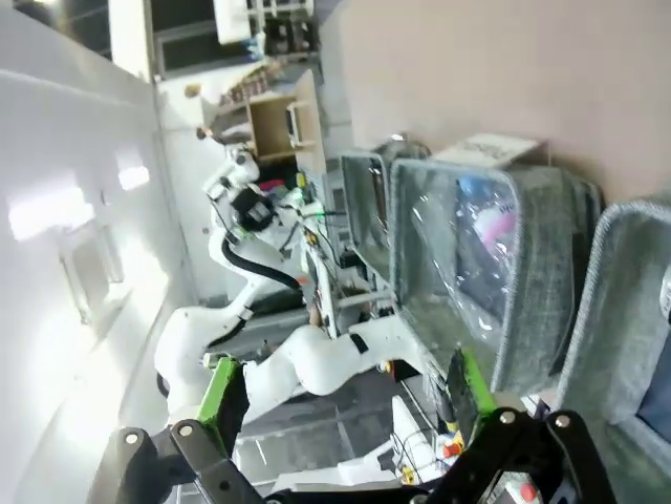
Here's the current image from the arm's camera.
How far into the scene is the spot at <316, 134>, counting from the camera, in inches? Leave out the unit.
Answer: 79.1
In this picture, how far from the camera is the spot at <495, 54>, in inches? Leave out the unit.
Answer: 13.6
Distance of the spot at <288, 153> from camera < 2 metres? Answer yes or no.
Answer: No.
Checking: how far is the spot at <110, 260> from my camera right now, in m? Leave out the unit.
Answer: 2.862
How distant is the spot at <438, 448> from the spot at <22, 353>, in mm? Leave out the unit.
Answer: 2072
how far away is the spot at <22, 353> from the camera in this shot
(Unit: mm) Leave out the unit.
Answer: 1513
